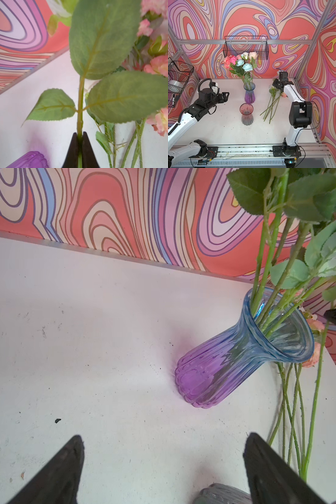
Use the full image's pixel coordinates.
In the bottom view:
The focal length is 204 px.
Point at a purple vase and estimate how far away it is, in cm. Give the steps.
Position in the image: (232, 366)
Opposite edges: (174, 376), (301, 313)
Size in the image = √((301 − 174)² + (376 − 313)²) = 142 px
Actual size ≈ 22.2 cm
Depth = focal length × actual size ÷ size in the image = 204 × 22.2 ÷ 142 = 31.9 cm
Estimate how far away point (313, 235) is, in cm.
18.3
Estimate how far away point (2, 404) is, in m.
0.291
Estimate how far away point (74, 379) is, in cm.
34.1
